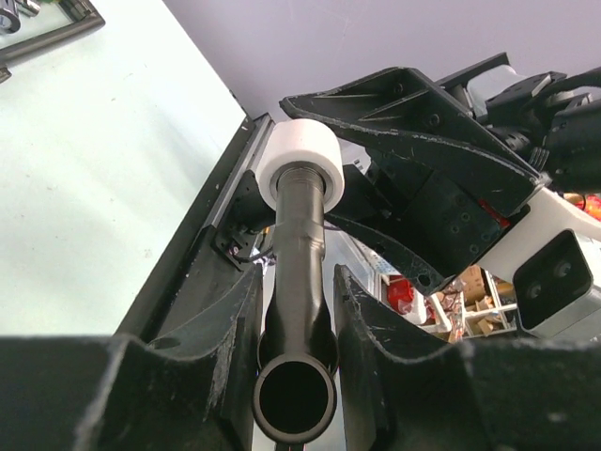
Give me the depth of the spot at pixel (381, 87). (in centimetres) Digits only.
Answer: 20.7
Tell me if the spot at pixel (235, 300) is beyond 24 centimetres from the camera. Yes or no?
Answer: No.
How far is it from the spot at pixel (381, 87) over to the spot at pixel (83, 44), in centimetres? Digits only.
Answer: 42.9
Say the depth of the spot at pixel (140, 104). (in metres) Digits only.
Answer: 0.502
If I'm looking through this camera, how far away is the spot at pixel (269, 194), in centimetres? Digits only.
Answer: 17.1
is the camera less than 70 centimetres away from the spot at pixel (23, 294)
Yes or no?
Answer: Yes.
